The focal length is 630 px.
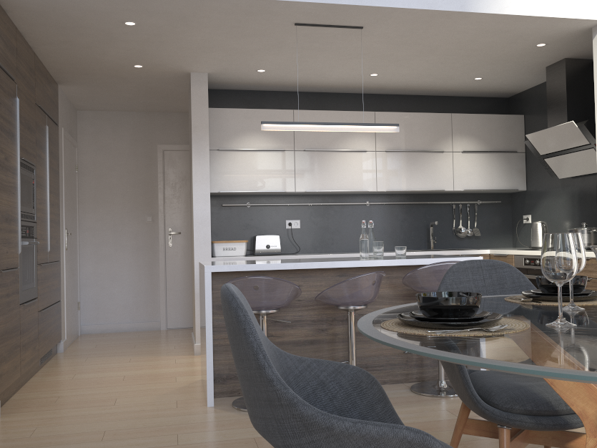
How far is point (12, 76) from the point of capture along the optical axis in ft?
13.8

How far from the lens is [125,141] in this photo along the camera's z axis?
7282 millimetres

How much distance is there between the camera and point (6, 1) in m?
3.95

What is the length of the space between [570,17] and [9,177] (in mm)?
3945

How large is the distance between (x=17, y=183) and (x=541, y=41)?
401 centimetres

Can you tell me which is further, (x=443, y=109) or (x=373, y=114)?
(x=443, y=109)

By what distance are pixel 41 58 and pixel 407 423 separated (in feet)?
13.1

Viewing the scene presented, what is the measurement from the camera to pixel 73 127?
22.8 feet

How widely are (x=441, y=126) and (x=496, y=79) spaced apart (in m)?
0.70

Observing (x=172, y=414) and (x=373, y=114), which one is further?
(x=373, y=114)

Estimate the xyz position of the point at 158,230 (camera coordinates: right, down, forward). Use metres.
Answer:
(-1.61, 0.07, 7.33)

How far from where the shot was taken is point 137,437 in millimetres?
3274

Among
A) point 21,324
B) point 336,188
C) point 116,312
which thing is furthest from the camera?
point 116,312

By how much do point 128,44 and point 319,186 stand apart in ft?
7.27

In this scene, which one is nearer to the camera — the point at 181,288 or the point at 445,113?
the point at 445,113

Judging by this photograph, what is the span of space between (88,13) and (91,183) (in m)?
3.29

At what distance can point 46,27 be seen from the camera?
14.6 feet

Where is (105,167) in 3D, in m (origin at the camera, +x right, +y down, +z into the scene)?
(-2.18, -0.63, 7.23)

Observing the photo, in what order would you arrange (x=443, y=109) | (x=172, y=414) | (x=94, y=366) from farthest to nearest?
(x=443, y=109), (x=94, y=366), (x=172, y=414)

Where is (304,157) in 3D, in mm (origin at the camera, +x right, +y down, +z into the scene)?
(63, -640, 6130)

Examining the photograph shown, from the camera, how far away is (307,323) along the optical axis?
4171 millimetres

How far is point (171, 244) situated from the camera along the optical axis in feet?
24.1

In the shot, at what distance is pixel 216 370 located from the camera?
13.3 feet
